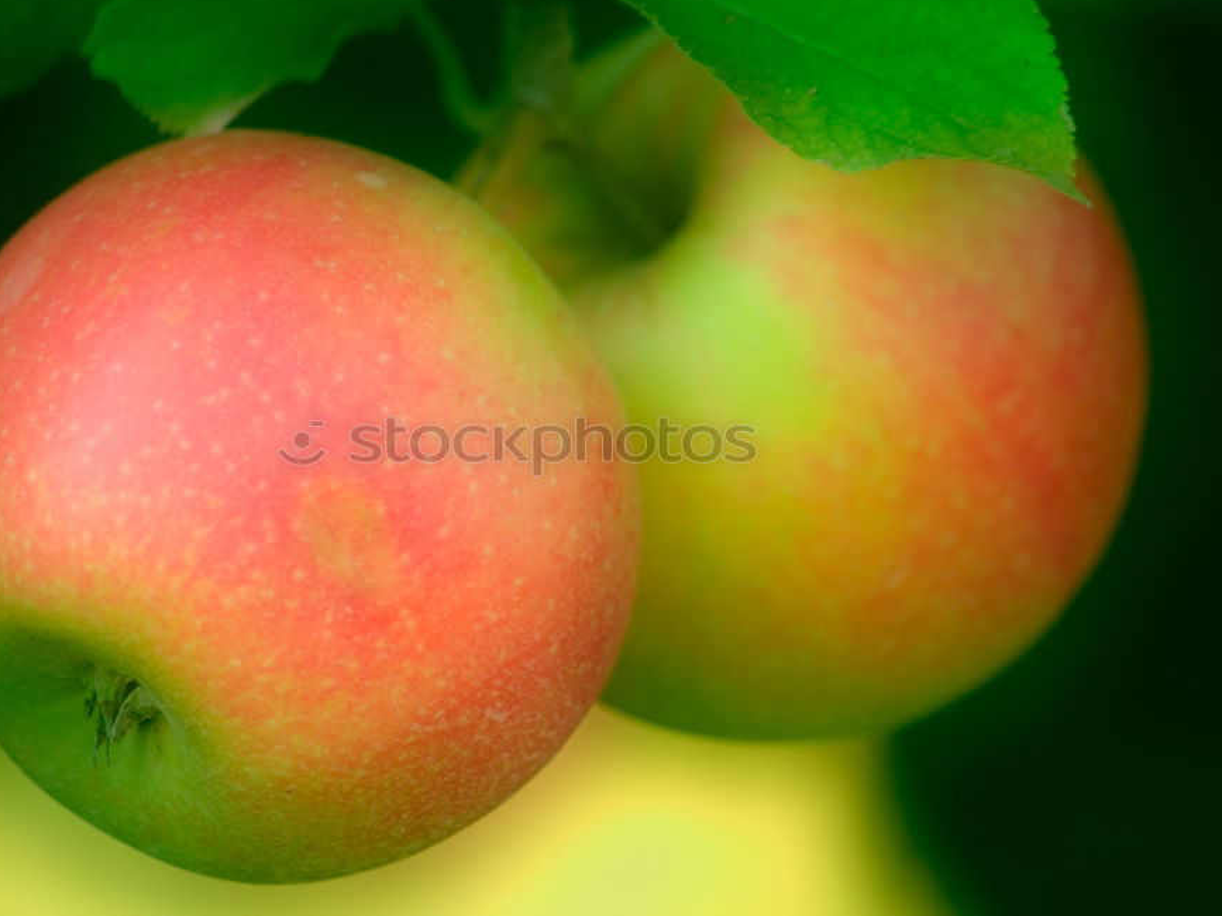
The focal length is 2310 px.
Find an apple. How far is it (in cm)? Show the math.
Pixel: (261, 516)
Edge pixels: (109, 166), (419, 843)
Size in pixels = √((419 − 109)² + (843 − 166)²) = 745 px
Real size ≈ 6.9 cm
Distance from the camera = focal length × real size / size in pixels = 2310 × 6.9 / 745 = 21.4 cm
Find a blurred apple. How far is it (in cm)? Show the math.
Pixel: (844, 396)
Edge pixels: (613, 52), (997, 667)
Size in pixels = √((997 − 613)² + (667 − 52)²) = 725 px
Real size ≈ 8.0 cm
Distance from the camera = focal length × real size / size in pixels = 2310 × 8.0 / 725 = 25.5 cm
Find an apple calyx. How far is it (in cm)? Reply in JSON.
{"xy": [116, 709], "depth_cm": 22.3}
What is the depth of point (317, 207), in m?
0.223
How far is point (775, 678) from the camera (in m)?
0.260
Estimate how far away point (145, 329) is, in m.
0.212
